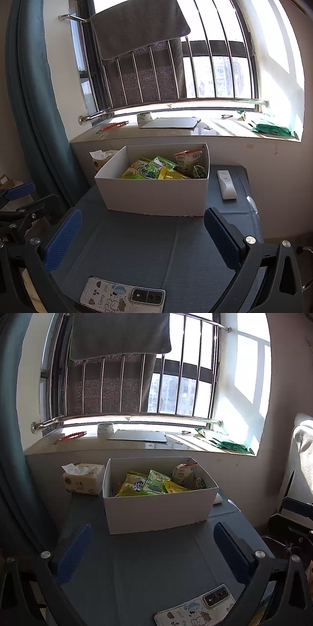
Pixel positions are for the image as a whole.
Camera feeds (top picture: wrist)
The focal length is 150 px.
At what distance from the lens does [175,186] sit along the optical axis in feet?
1.050

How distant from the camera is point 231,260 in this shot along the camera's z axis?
6.1 centimetres

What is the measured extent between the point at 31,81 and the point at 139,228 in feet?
2.540

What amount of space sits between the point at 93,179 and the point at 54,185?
0.808ft

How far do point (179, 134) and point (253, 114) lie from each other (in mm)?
528

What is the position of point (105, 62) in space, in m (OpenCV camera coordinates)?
(-0.362, -0.716, 0.898)

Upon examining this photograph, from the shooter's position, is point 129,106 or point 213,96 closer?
point 213,96

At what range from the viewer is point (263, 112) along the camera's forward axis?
79.0 cm

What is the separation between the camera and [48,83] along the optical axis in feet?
1.740

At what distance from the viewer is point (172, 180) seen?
31.4cm

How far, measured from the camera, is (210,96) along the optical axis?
854mm

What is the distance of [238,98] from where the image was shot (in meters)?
0.792

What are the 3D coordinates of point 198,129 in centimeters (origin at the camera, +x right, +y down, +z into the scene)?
(18.2, -12.0, 61.9)

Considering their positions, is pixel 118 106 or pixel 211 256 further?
pixel 118 106

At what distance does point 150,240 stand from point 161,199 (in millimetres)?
102

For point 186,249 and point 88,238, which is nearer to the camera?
point 186,249

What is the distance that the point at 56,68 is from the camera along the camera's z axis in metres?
0.620
